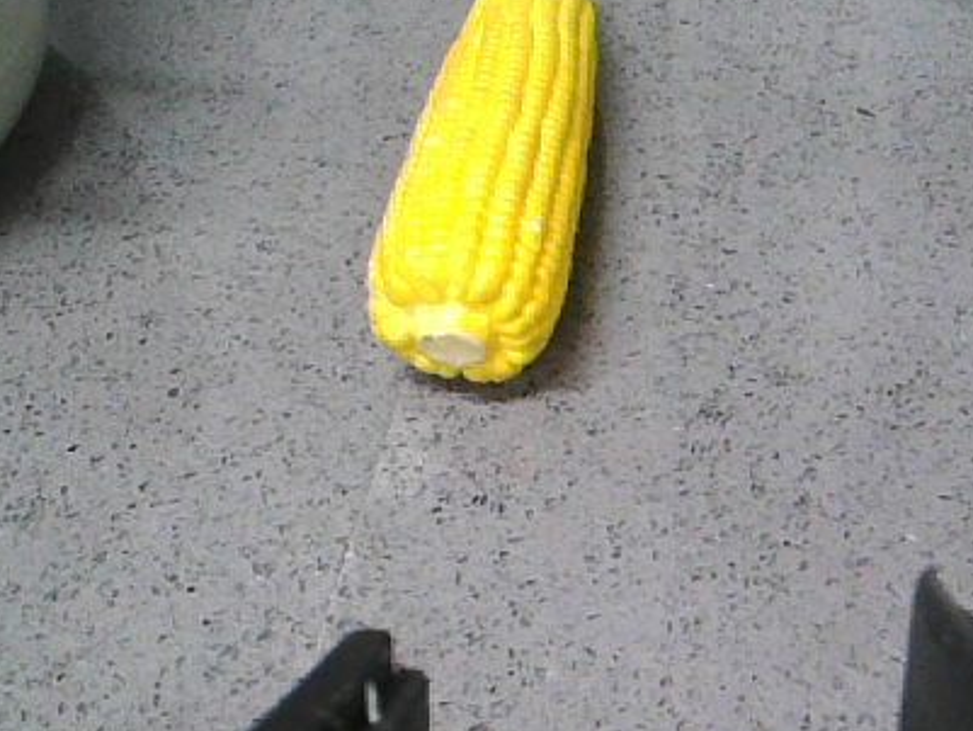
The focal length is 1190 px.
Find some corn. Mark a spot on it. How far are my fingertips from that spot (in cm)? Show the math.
Where the fingertips would meet: pixel (663, 710), depth ≈ 11.7 cm
Corn: pixel (476, 239), depth ≈ 29.8 cm
Forward = object depth - fingertip depth = 29.8 - 11.7 = 18.1 cm
Right of the fingertips ≈ -4.2 cm
Down from the fingertips ≈ -6.8 cm
Total distance = √(forward² + right² + down²) = √(18.1² + (-4.2)² + (-6.8)²) = 19.8 cm
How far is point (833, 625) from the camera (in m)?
0.28
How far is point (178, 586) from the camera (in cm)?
29.1
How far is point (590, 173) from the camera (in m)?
0.38
